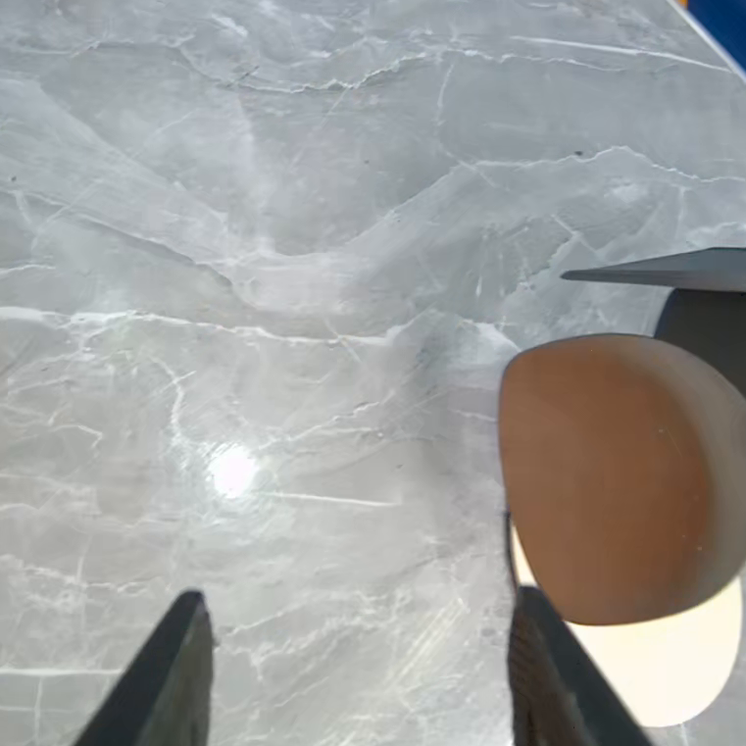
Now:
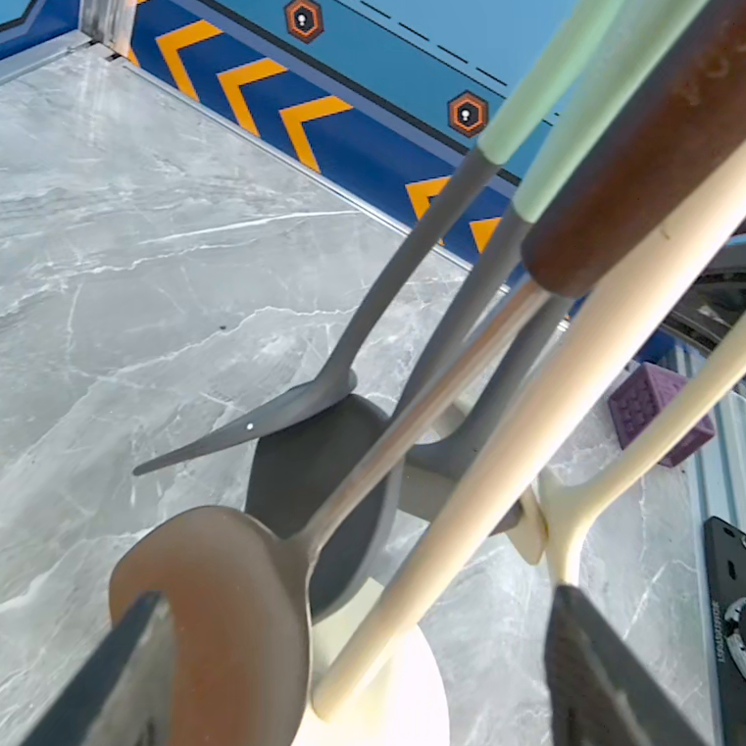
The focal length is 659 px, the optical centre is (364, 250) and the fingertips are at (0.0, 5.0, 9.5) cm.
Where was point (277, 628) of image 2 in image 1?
[733, 487]
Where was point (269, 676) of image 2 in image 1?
[719, 523]
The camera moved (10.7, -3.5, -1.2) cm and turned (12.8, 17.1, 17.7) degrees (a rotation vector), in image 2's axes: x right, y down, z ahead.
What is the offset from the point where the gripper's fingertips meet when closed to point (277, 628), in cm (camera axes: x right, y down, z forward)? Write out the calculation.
Same point in image 1: (733, 487)
Lens distortion: small
With the camera's turn undone = (733, 487) rotated by (-12.8, -17.1, -17.7) degrees = (599, 530)
Parallax in x = 599 - 277 = 322 px
Pixels from centre = 599 - 364 = 235 px
Depth = (focal length × move right - pixels from centre × move ahead) / parallax = (659 × 10.7 - 235 × (-1.2)) / 322 = (7051.3 - (-282)) / 322 = 7333.3 / 322 = 22.8 cm
Right of the camera ≈ -3.0 cm
Down from the camera ≈ 12.3 cm
Offset = (right, down, depth) - fingertips = (-3.0, 12.3, 22.8) - (0.0, 5.0, 9.5) = (-3.0, 7.3, 13.3) cm
Between the fingers? no
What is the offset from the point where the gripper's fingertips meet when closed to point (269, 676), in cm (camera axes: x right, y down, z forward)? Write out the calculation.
Same point in image 1: (719, 523)
Lens distortion: small
With the camera's turn undone = (719, 523) rotated by (-12.8, -17.1, -17.7) degrees = (602, 570)
Parallax in x = 602 - 269 = 333 px
Pixels from centre = 602 - 364 = 238 px
Depth = (focal length × move right - pixels from centre × move ahead) / parallax = (659 × 10.7 - 238 × (-1.2)) / 333 = (7051.3 - (-285.6)) / 333 = 7336.9 / 333 = 22.0 cm
Right of the camera ≈ -3.2 cm
Down from the camera ≈ 13.4 cm
Offset = (right, down, depth) - fingertips = (-3.2, 13.4, 22.0) - (0.0, 5.0, 9.5) = (-3.2, 8.4, 12.5) cm
Between the fingers? no
